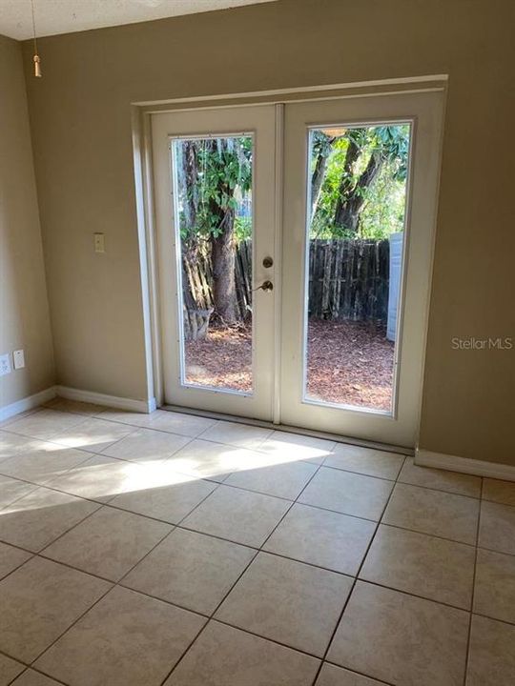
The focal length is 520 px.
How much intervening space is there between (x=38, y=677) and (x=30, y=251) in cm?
260

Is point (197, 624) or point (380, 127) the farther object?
point (380, 127)

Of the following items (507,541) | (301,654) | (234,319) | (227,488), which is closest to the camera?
(301,654)

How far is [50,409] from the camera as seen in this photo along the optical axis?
138 inches

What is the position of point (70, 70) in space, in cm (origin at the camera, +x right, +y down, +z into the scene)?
(-111, -162, 308)

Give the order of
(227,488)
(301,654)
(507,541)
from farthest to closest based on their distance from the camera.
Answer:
(227,488) > (507,541) > (301,654)

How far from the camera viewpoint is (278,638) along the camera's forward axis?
167cm

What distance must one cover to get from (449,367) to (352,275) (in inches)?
27.9

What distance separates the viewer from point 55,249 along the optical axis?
3.44 meters

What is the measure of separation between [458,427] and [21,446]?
7.85 feet

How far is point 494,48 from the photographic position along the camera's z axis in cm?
221

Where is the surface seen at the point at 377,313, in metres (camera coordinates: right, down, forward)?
(0.66, -0.16, 2.85)

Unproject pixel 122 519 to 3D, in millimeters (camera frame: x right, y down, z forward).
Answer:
(-591, 775, 2273)

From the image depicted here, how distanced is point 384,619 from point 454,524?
0.67 meters

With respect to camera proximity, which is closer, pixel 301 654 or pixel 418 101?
pixel 301 654

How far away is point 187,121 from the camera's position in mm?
2975

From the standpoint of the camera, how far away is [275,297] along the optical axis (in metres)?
3.02

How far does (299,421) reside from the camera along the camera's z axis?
3152 millimetres

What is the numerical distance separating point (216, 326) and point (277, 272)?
56 centimetres

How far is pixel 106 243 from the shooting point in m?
3.26

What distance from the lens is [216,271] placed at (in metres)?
3.17

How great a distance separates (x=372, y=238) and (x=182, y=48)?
56.5 inches
